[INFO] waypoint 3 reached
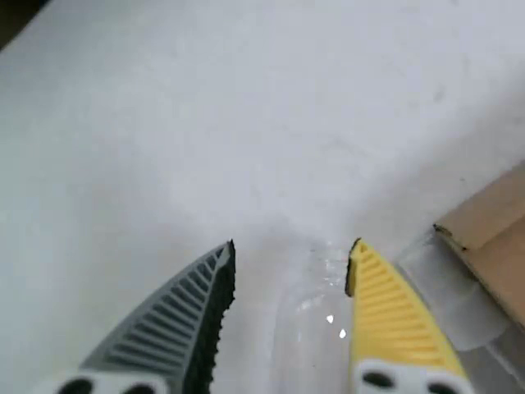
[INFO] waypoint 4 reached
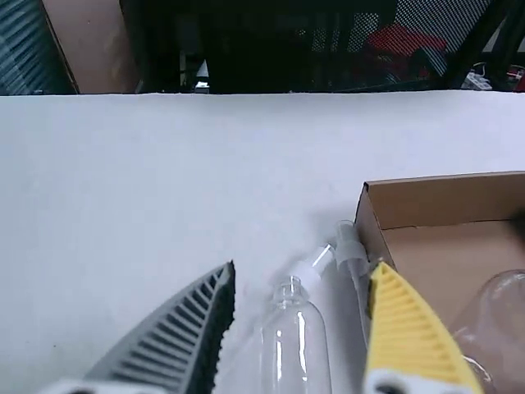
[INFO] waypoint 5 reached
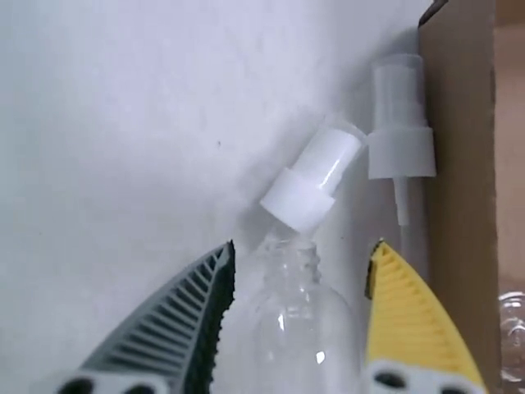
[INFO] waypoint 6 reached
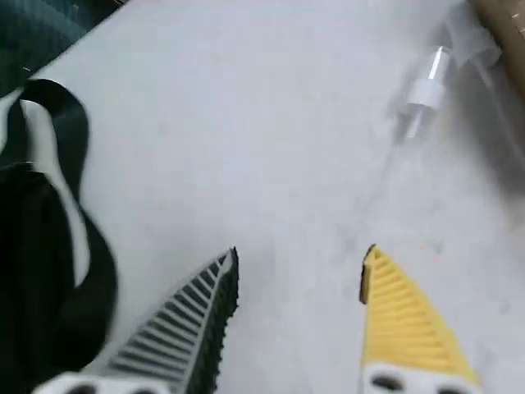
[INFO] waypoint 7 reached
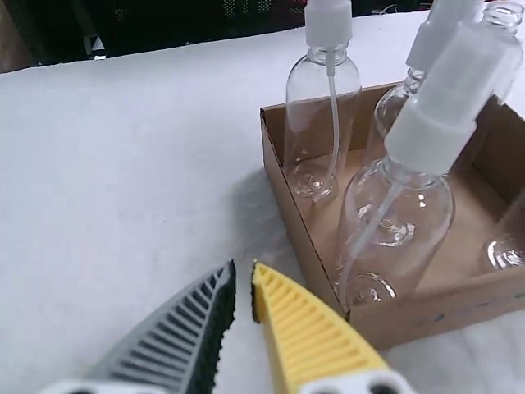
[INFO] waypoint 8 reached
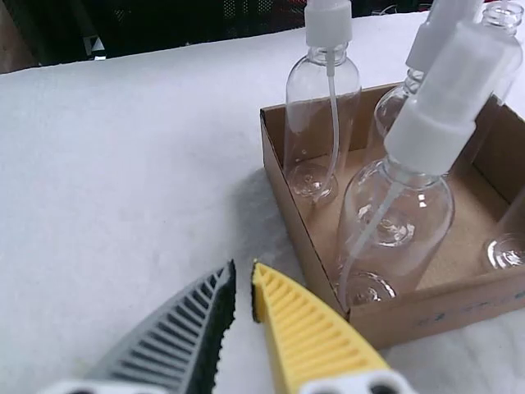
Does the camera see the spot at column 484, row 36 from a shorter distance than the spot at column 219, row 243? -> Yep
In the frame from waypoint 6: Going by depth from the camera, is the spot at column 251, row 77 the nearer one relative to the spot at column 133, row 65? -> Yep
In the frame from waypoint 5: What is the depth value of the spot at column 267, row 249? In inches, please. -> Approx. 6.3 in
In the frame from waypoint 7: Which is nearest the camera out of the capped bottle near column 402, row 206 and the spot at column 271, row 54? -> The capped bottle near column 402, row 206
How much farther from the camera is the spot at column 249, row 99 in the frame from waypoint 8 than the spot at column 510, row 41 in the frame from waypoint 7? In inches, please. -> 10.5 in
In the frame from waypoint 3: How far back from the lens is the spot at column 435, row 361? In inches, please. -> Approx. 3.2 in
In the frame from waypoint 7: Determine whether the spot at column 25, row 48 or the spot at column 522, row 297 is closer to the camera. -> The spot at column 522, row 297
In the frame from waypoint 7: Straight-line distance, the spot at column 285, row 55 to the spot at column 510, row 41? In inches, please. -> Approx. 13.7 in
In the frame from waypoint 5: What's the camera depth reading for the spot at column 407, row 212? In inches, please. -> Approx. 6.0 in
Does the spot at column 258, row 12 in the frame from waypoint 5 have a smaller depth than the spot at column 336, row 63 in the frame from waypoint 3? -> Yep
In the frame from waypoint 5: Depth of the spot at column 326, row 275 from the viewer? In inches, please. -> Approx. 6.4 in
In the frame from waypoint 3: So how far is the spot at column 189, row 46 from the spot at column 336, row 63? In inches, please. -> Approx. 3.4 in
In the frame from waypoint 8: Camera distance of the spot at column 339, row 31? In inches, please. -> Approx. 7.3 in
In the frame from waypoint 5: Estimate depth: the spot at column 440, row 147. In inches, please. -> Approx. 5.3 in
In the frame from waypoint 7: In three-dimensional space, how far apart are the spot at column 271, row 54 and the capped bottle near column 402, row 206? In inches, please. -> Approx. 13.0 in
